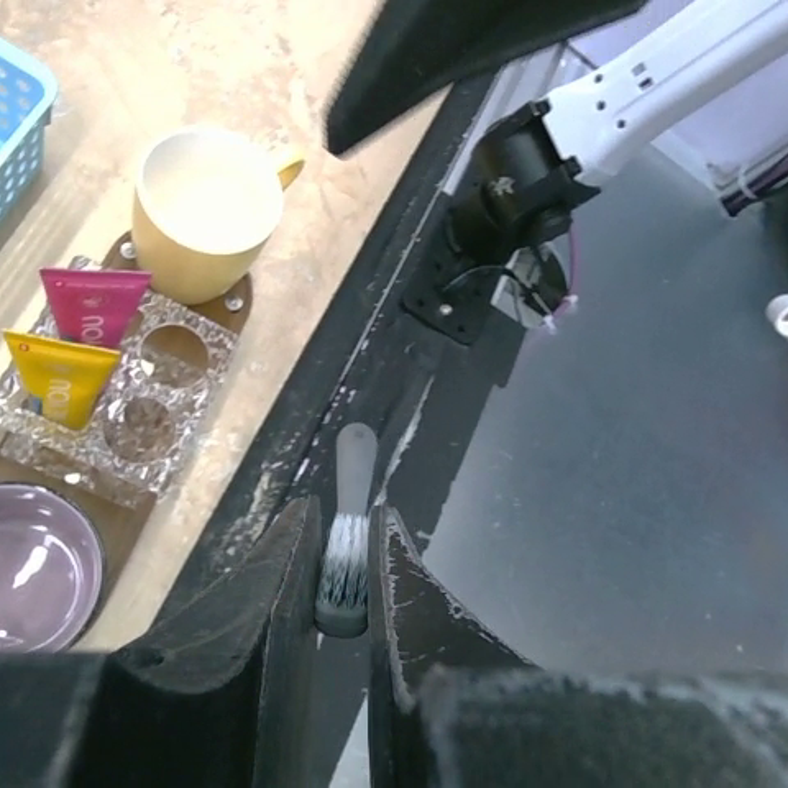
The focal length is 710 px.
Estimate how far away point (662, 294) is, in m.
0.703
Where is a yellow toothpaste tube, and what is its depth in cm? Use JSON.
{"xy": [63, 368], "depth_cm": 31.2}
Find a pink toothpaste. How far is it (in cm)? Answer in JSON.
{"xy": [91, 296], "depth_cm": 32.2}
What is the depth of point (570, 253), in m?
0.665
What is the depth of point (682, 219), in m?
0.750
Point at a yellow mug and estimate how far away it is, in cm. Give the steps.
Position in the image: (212, 181)
Endpoints: (135, 182), (266, 240)
Apparent size = √((266 - 135)² + (240 - 182)²) = 143 px
True size ≈ 8.0 cm
Distance = focal length · true size / apparent size = 710 · 8.0 / 143 = 39.7 cm
